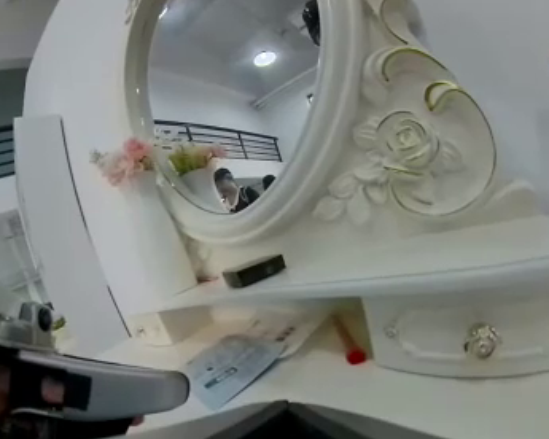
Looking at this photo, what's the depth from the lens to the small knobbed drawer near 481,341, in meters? About 0.104 m from the camera.
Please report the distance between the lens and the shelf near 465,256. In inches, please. 5.1 in.
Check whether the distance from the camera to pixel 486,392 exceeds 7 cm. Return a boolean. True
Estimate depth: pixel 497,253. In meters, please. 0.116 m.
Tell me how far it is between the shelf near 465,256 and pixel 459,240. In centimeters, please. About 4.9 cm, straight-line.
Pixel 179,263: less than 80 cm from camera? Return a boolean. True
